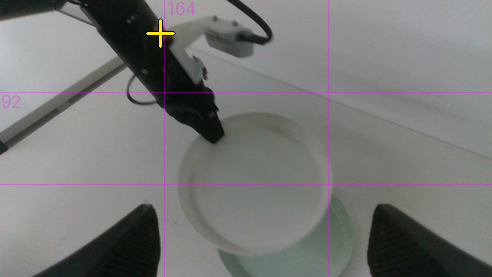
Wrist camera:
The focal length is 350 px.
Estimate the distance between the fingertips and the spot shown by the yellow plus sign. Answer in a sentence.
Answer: The fingertips are 279 millimetres from the spot shown by the yellow plus sign.
